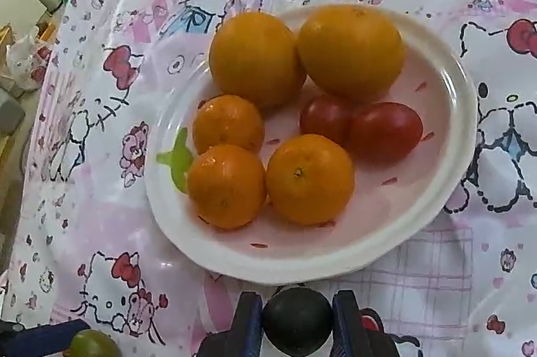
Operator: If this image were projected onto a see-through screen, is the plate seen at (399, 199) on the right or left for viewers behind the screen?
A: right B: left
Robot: B: left
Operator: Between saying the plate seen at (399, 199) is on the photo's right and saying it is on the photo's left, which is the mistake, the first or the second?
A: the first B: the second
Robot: B: the second
